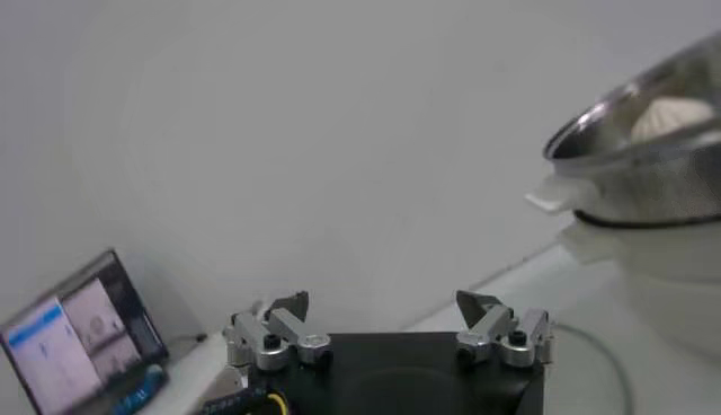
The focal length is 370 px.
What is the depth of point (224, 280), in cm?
80.7
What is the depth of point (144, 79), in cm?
75.1
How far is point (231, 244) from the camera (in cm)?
78.9
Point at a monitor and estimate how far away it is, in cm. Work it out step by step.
Pixel: (81, 337)
Edge pixels: (52, 290), (107, 387)
Size in the image = sqrt((107 - 52)^2 + (387 - 290)^2) = 112 px
True size: about 23.7 cm
Distance = focal length * true size / size in the image = 370 * 23.7 / 112 = 78.3 cm
